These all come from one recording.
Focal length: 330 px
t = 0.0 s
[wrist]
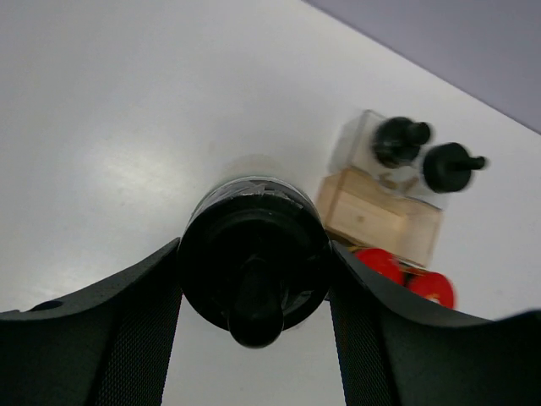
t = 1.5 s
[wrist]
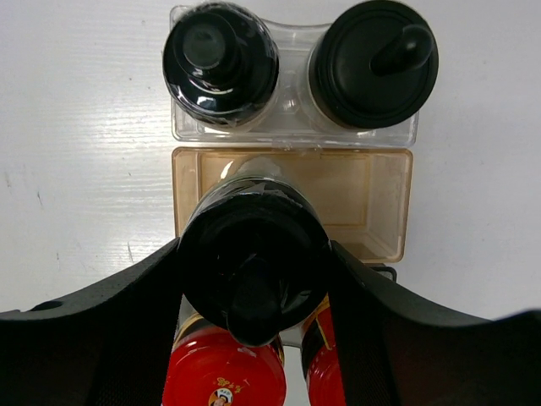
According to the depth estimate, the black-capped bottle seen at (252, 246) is 12 cm from the camera.
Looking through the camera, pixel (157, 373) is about 11 cm away.
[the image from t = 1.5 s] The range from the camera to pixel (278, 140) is 27 cm.
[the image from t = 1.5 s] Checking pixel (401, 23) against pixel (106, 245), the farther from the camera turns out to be pixel (106, 245).
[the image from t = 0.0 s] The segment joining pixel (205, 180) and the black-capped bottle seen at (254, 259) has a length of 32 cm.
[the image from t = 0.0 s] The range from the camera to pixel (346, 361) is 11 cm.
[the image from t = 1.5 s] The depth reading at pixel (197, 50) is 13 cm.
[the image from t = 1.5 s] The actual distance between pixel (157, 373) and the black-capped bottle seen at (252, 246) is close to 5 cm.
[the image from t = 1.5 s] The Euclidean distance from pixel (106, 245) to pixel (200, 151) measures 12 cm.
